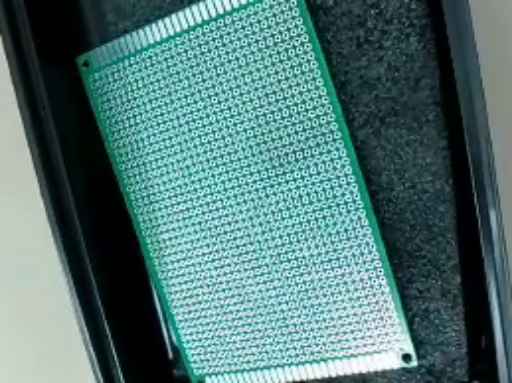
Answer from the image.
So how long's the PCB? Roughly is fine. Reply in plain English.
From one end to the other, the PCB is roughly 12 centimeters.
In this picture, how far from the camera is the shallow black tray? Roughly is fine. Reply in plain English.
From the lens, the shallow black tray is about 21 centimeters away.
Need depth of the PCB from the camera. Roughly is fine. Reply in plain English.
The PCB lies at roughly 21 centimeters from the camera.
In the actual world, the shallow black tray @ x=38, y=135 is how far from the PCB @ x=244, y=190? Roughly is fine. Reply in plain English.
The distance separating the shallow black tray and the PCB is roughly 7 centimeters.
